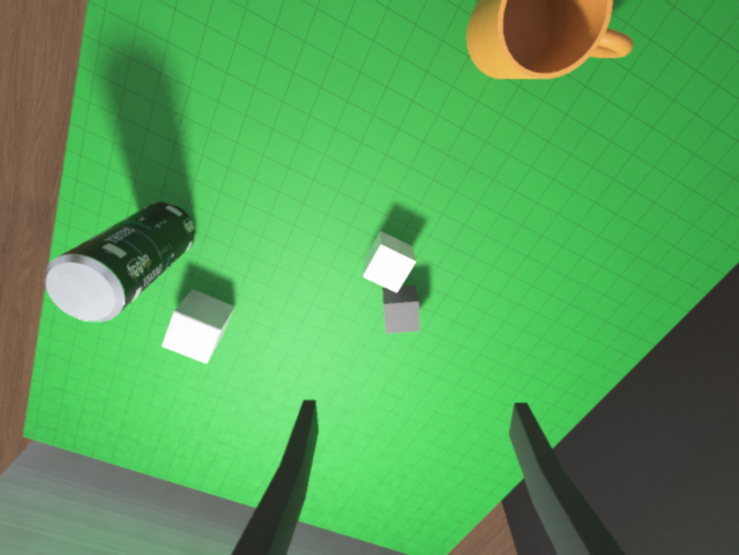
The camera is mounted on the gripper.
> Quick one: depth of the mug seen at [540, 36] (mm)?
315
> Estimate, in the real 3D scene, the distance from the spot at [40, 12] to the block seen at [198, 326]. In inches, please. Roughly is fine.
41
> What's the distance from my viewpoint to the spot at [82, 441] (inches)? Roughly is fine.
21
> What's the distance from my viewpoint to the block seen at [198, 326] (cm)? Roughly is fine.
39
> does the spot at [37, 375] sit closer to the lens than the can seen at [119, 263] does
Nope.
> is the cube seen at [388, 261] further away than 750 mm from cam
Nope.
